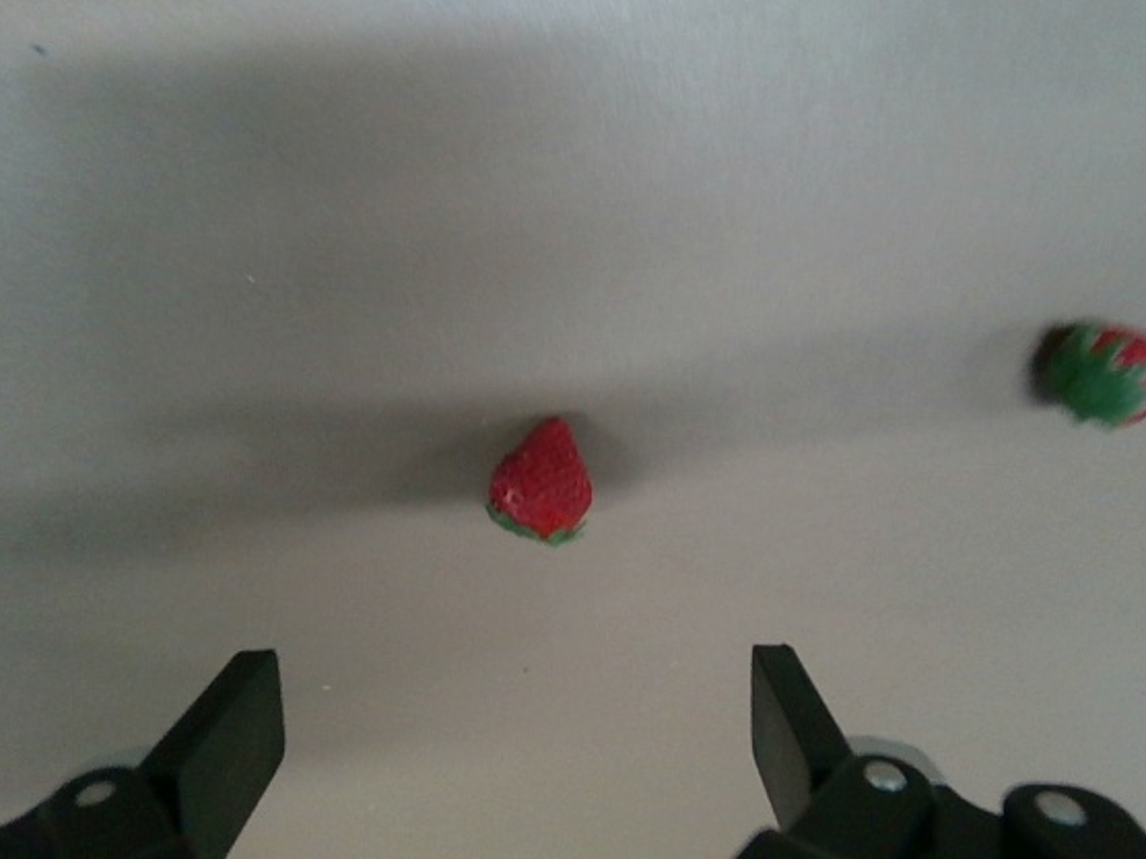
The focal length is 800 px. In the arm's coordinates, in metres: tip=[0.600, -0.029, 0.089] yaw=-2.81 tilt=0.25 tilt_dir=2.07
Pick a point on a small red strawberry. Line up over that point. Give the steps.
Small red strawberry: pixel (538, 499)
Where the gripper would land: (518, 479)
Error right in the image ≈ 0.006 m
Error up in the image ≈ -0.005 m
Image right, in the arm's axes = (cos(yaw), sin(yaw)) = (cos(-2.81), sin(-2.81)) = (-0.946, -0.326)
Image up, in the arm's axes = (-sin(yaw), cos(yaw)) = (0.326, -0.946)
Move = error right · image right + error up · image up = 0.006 · (-0.946, -0.326) + (-0.005) · (0.326, -0.946) = (-0.007, 0.003) m
Goal = tip + move = (0.600, -0.029) + (-0.007, 0.003) = (0.593, -0.026) m
Length of the move = √((-0.007)² + 0.003²) = 0.008 m
Already lined up (within 0.02 m)? 0.008 < 0.02, so yes
